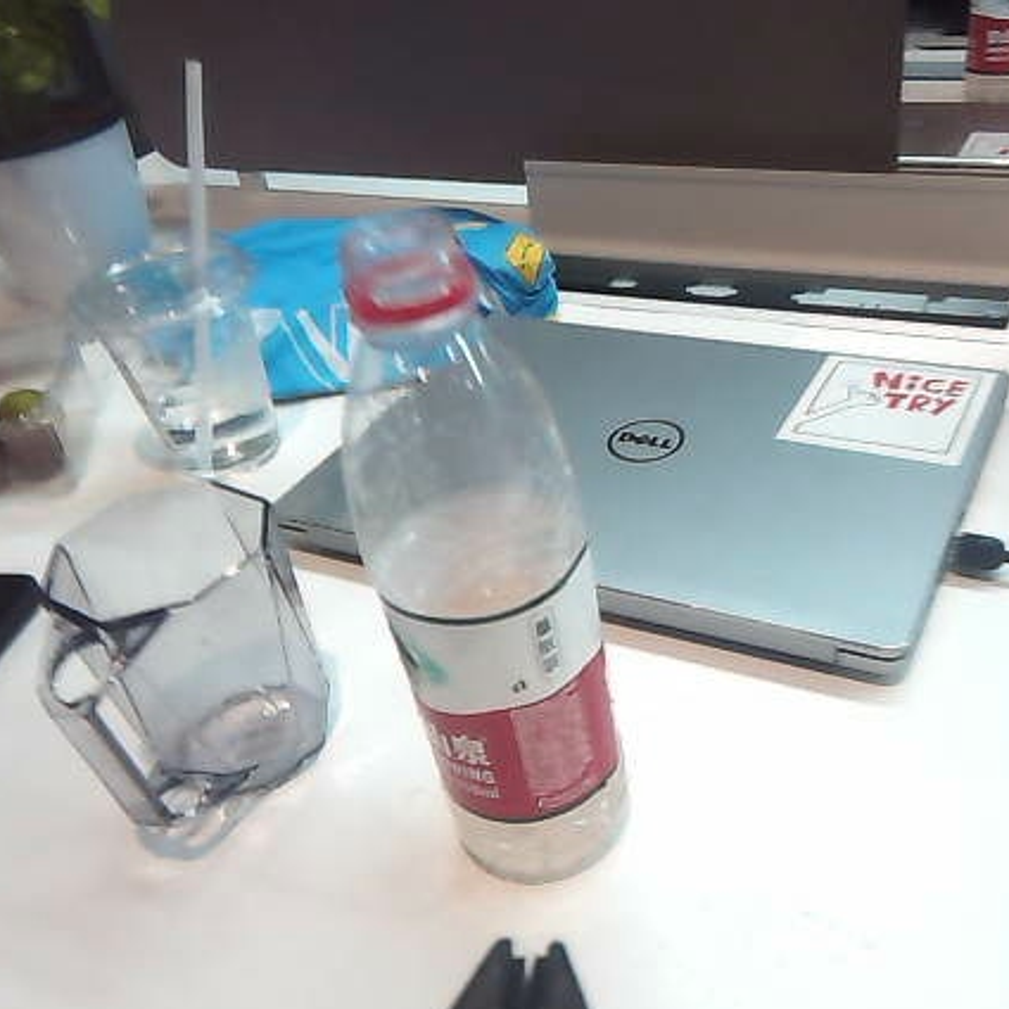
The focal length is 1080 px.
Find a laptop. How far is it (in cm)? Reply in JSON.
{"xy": [775, 492], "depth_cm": 50.4}
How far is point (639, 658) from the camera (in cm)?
45.9
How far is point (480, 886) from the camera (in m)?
0.378
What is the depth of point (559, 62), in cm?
78.1
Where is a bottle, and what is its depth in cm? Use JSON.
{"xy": [459, 473], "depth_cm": 27.8}
